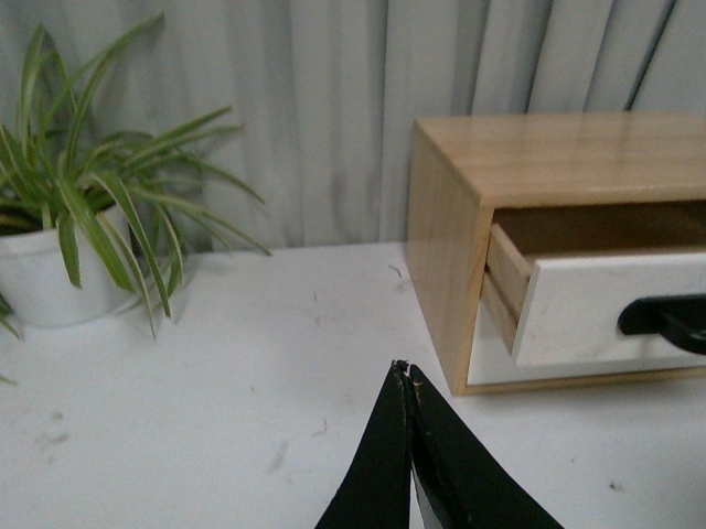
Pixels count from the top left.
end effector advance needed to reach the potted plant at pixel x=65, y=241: 0.262 m
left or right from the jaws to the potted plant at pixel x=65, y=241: Left
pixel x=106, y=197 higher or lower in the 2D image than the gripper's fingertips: Higher
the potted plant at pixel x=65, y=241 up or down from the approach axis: Down
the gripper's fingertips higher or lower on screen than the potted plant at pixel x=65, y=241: Lower
